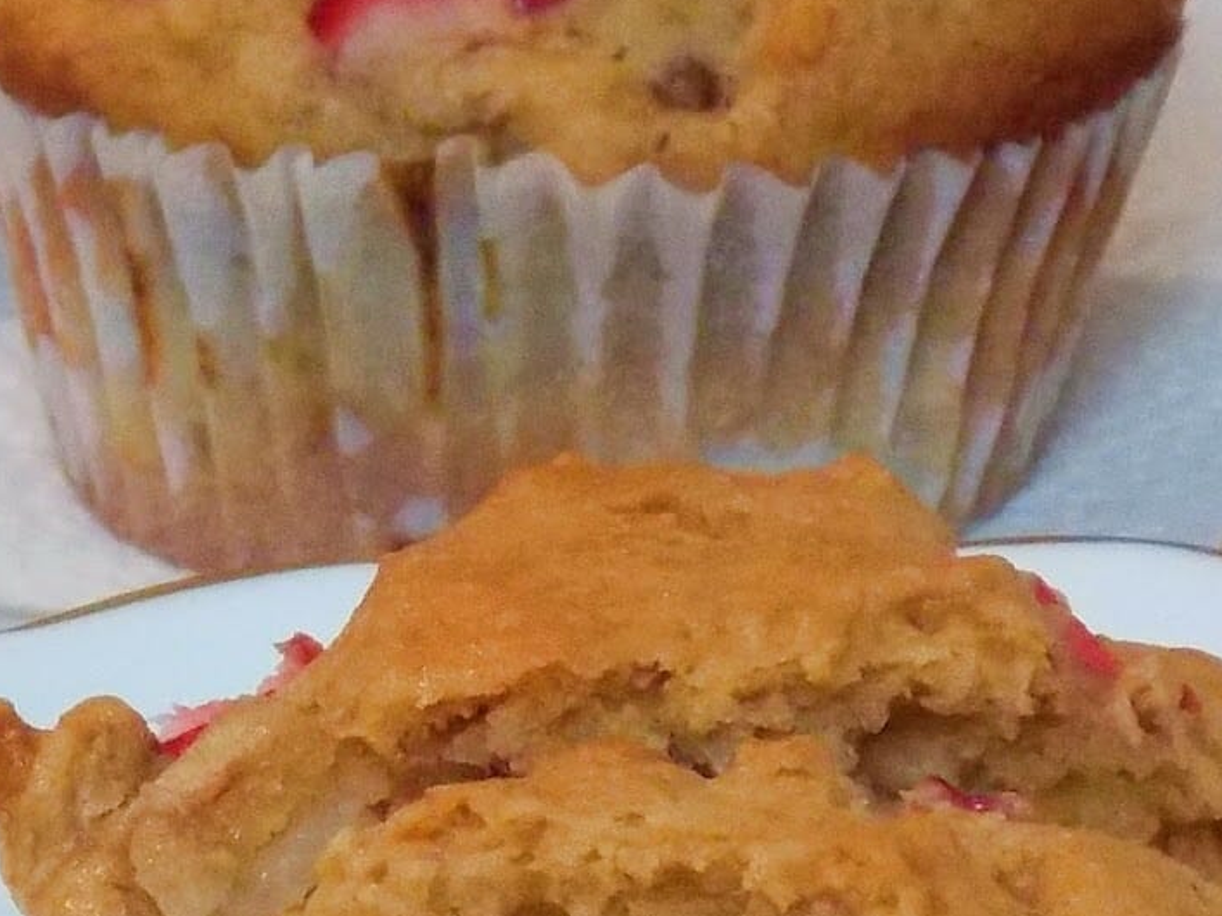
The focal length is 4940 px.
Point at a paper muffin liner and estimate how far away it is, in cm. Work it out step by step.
Position in the image: (519, 315)
Edges: (30, 332), (1075, 306)
Apparent size = sqrt((1075 - 30)^2 + (332 - 306)^2) = 1045 px
Actual size ≈ 7.3 cm
Depth = focal length * actual size / apparent size = 4940 * 7.3 / 1045 = 34.5 cm
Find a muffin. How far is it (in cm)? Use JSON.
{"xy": [495, 702], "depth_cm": 23.6}
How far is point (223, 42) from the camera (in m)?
0.331
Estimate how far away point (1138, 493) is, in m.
0.361
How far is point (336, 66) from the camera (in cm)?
32.8
